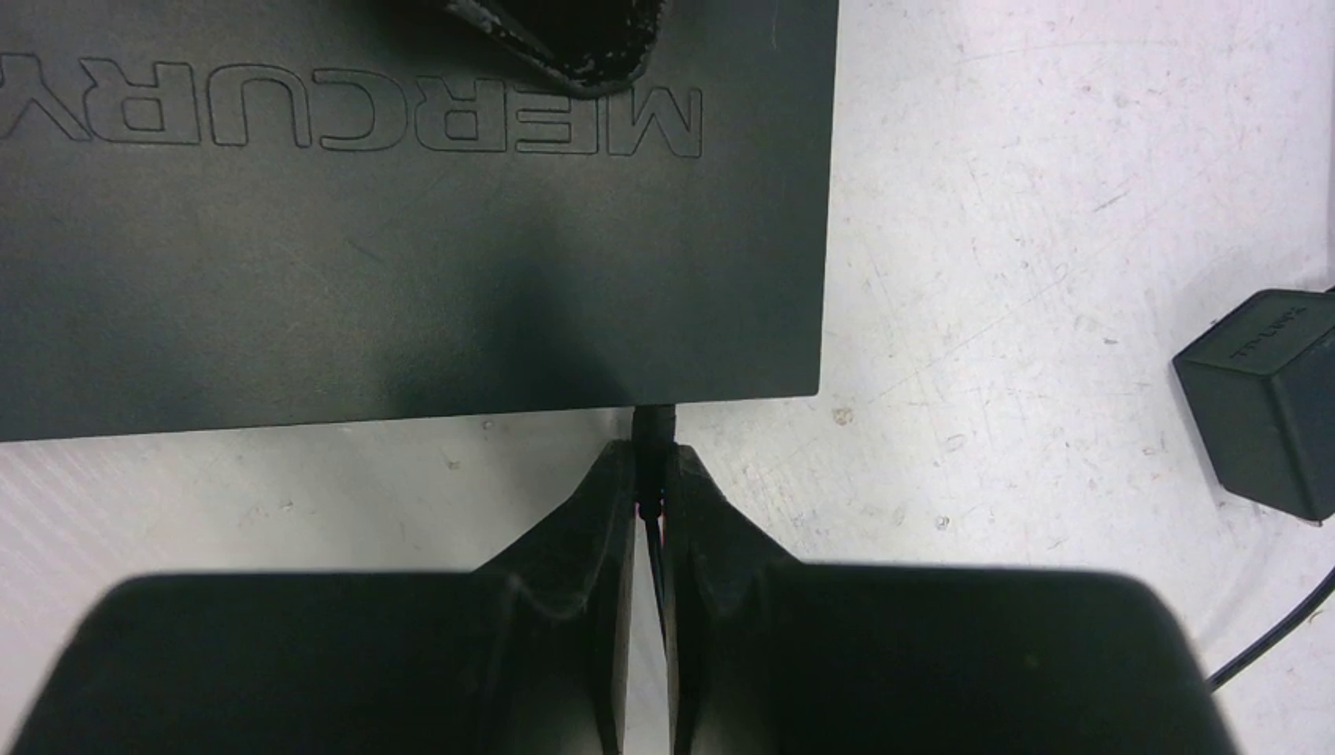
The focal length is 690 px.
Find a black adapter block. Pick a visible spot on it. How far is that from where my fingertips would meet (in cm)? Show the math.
Where the fingertips would meet: at (648, 460), depth ≈ 14.9 cm
Black adapter block: at (1253, 368), depth ≈ 16.4 cm
Ahead = object depth − fingertip depth = 16.4 − 14.9 = 1.5 cm
Right of the fingertips ≈ 14.7 cm
Down from the fingertips ≈ -2.0 cm
Straight-line distance = √(ahead² + right² + down²) = √(1.5² + 14.7² + (-2.0)²) = 14.9 cm
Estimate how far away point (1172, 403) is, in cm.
18.6
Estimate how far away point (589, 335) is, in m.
0.12
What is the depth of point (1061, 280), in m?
0.17
